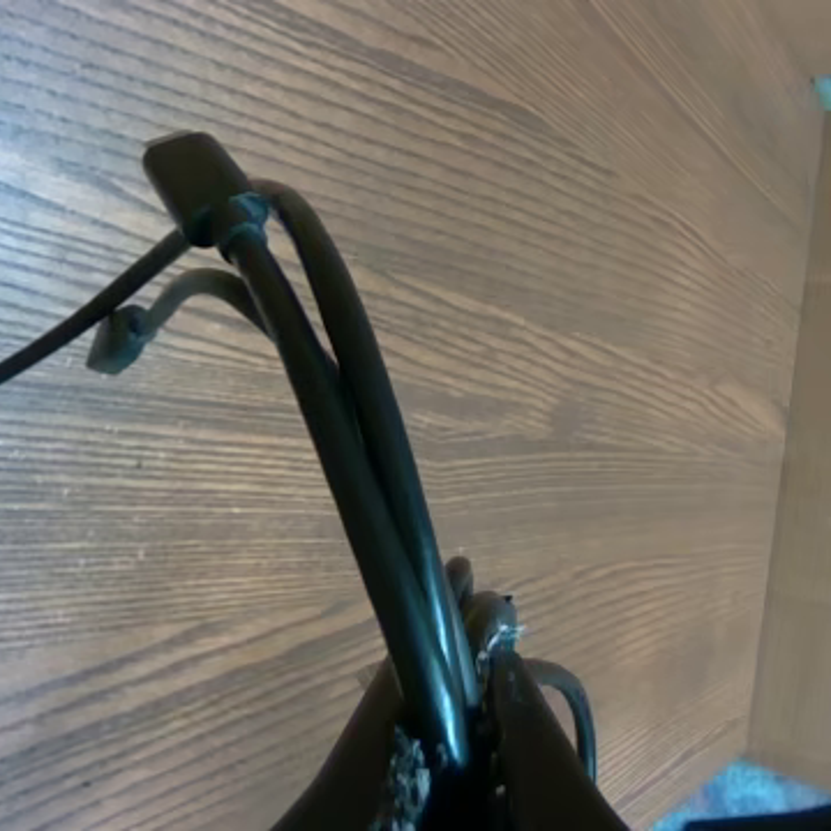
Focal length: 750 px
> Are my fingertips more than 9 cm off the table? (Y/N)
Y
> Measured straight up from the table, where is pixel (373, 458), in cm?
It's 20.9 cm up.
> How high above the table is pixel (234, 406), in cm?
It's 0.0 cm up.
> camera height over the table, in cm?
It's 26.5 cm up.
